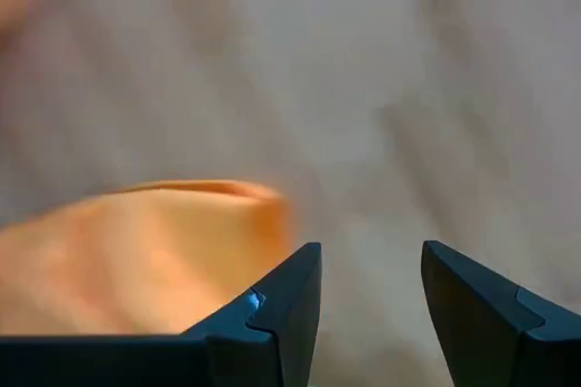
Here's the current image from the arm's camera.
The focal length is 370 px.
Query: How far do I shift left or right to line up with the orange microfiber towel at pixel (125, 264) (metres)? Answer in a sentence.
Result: Centering the tool tip on the orange microfiber towel at pixel (125, 264) calls for a sideways translation of 0.149 m to the left.
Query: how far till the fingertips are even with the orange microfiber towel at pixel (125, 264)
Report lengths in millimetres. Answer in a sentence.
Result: To be level with the orange microfiber towel at pixel (125, 264), the gripper must still advance 103 mm.
